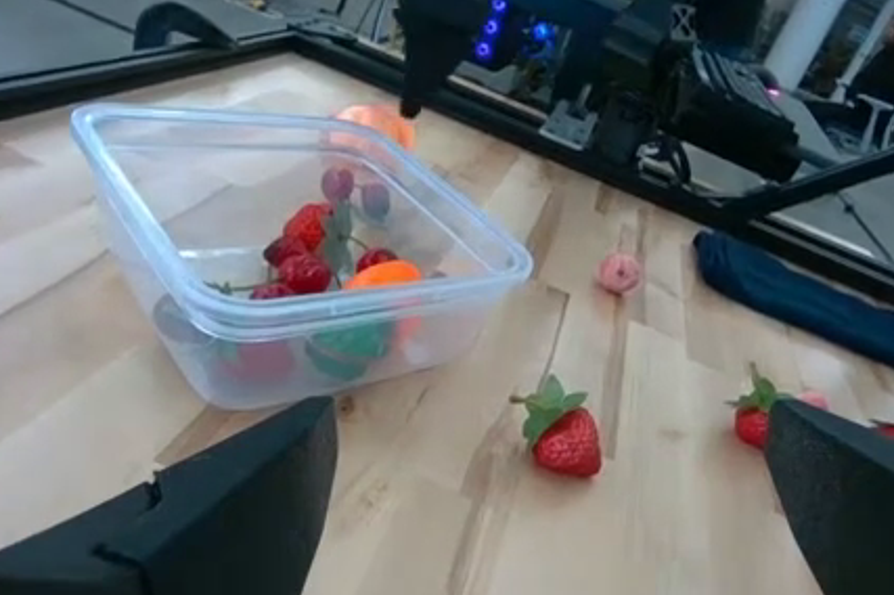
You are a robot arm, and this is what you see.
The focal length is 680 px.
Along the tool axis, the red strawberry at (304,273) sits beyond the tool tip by 0.256 m.
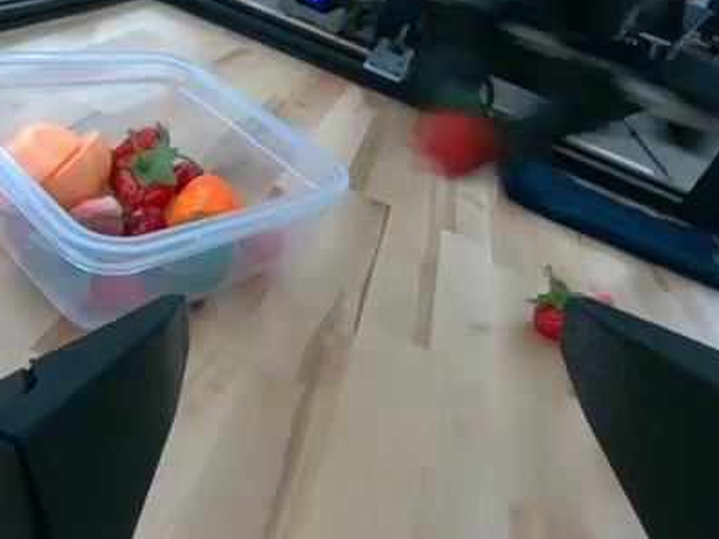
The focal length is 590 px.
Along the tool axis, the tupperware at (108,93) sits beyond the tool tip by 0.278 m.
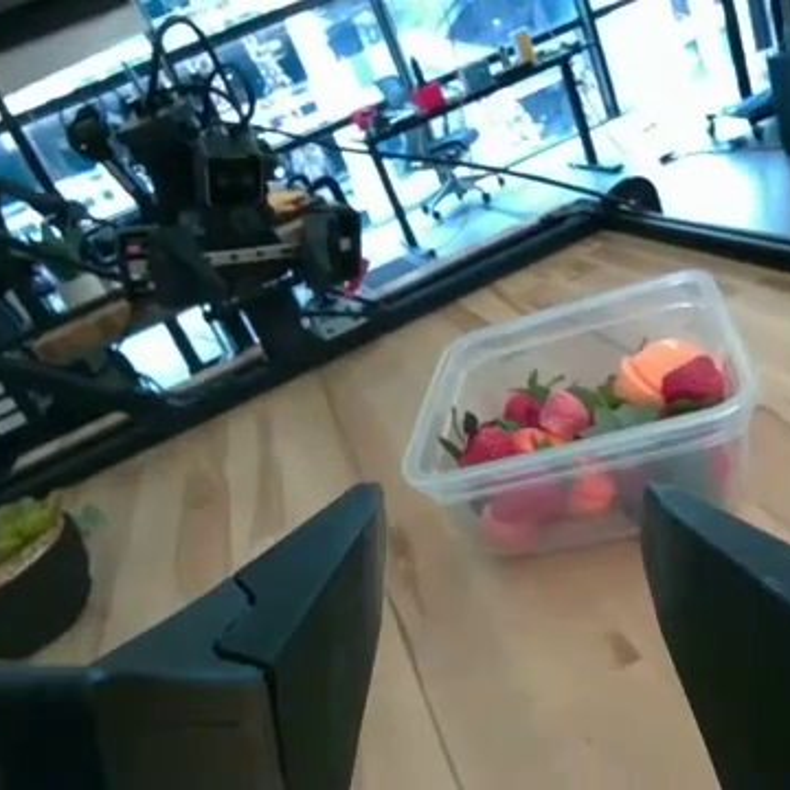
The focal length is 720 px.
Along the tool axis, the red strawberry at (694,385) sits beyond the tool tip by 0.255 m.
